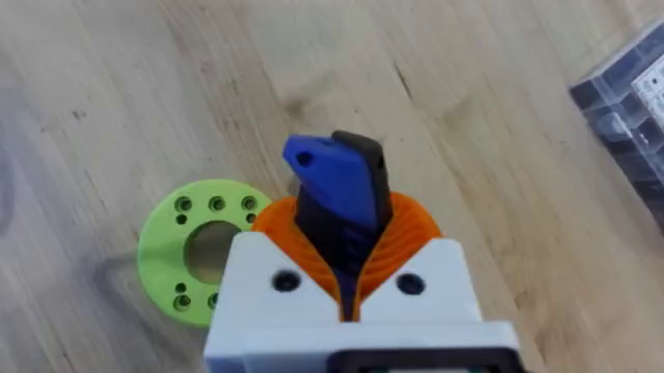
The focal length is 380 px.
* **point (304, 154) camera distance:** 165 millimetres
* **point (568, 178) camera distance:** 310 millimetres
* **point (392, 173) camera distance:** 278 millimetres
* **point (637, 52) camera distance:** 295 millimetres
